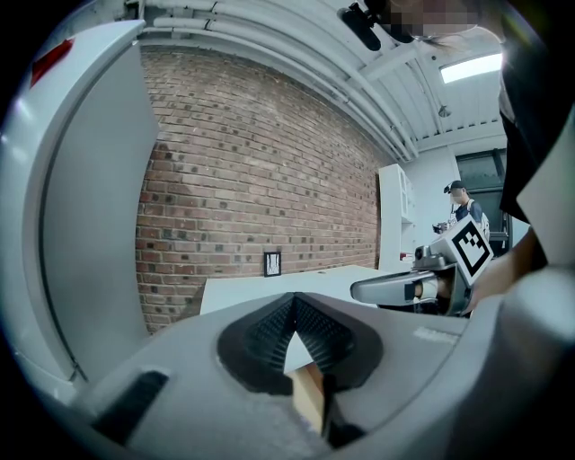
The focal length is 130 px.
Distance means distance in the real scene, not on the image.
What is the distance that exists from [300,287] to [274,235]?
0.359m

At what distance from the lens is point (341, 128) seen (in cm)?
129.7

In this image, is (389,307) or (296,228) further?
(296,228)

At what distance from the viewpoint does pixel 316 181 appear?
1055 millimetres

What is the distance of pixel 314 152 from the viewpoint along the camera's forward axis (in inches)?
41.52

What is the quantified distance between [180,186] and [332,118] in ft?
5.161

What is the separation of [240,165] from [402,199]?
1.866 metres

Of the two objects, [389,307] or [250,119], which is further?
[250,119]

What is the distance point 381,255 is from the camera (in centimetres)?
147.3

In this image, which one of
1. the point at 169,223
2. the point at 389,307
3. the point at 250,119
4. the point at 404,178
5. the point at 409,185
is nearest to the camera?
the point at 389,307

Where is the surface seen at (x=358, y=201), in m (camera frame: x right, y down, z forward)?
(0.720, -0.273, 1.373)

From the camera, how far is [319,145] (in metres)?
1.089

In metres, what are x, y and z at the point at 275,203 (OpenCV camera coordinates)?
(-0.112, -0.151, 0.863)

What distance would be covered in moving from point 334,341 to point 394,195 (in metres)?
1.854

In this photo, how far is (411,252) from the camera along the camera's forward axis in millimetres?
1652

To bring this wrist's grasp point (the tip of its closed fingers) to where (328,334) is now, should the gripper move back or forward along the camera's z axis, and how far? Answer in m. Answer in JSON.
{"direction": "back", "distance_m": 0.044}

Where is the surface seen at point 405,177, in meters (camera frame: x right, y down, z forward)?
(1.639, -0.718, 1.564)

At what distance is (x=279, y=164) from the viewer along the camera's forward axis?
2.896 feet

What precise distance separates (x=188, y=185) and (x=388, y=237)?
6.299 feet

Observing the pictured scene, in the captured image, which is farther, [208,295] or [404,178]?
[404,178]

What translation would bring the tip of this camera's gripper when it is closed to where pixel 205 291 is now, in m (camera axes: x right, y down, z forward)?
(-0.390, 0.231, 0.389)

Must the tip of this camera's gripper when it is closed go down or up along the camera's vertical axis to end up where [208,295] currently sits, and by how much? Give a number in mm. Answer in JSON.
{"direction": "down", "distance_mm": 232}

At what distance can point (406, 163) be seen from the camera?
6.918 feet

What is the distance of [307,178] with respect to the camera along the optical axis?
1.008 m

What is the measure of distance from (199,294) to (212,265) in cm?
18.3

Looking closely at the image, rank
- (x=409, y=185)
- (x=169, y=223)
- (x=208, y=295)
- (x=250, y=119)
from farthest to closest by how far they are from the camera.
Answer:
(x=409, y=185), (x=250, y=119), (x=169, y=223), (x=208, y=295)

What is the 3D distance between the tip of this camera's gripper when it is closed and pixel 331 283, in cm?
73.0
